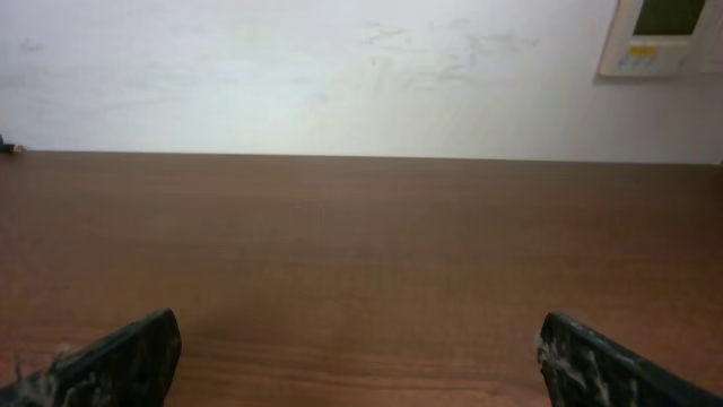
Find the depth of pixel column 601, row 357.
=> I'd estimate 7.2 centimeters.
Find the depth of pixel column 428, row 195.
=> I'd estimate 51.4 centimeters.
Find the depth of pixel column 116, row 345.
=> I'd estimate 7.2 centimeters.
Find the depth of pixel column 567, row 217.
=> I'd estimate 46.2 centimeters.
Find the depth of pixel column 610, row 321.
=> I'd estimate 31.4 centimeters.
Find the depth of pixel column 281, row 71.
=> I'd estimate 56.8 centimeters.
